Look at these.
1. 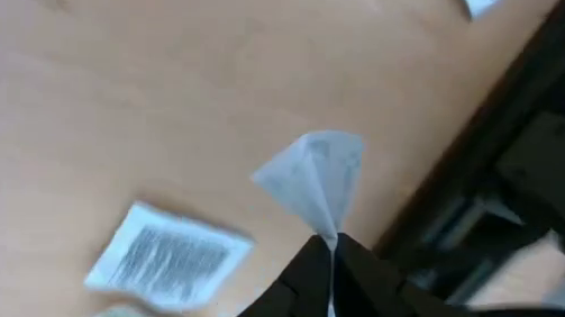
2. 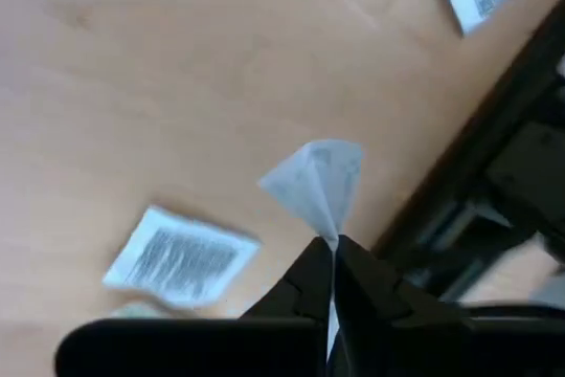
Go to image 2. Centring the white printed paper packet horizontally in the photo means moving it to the right.
